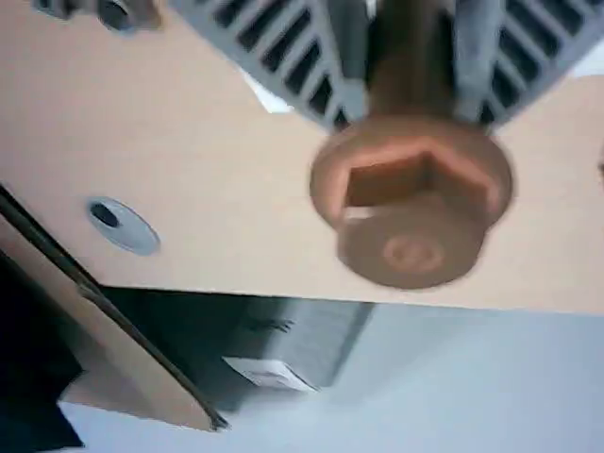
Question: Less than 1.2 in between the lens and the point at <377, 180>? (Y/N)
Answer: N.

